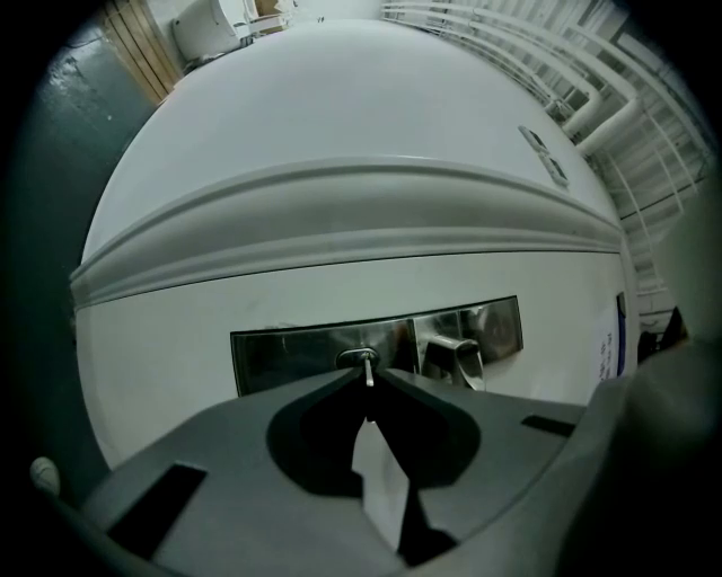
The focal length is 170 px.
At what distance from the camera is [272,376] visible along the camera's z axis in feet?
0.46

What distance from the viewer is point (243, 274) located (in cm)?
16.4

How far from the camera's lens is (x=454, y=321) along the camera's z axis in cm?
15.7

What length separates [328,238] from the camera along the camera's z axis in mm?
170

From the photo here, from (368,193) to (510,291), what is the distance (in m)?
0.21

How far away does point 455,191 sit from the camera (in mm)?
168

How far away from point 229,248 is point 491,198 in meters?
0.32

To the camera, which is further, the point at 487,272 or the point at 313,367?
the point at 487,272

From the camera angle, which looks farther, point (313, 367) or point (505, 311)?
point (505, 311)

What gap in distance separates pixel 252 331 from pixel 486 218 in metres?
0.30

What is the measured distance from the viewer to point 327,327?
15.3 cm

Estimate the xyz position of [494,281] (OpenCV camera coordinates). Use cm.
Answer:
(16.1, -0.8, 18.0)

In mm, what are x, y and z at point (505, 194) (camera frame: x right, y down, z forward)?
(194, -128, 175)

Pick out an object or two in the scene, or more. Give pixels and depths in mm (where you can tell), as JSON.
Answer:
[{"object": "lock plate", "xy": [306, 353], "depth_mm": 146}, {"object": "door handle", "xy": [454, 360]}]

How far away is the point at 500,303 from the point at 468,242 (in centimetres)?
8.2

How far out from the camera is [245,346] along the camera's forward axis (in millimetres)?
145

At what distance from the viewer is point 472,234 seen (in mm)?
182

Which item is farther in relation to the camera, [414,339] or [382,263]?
[382,263]
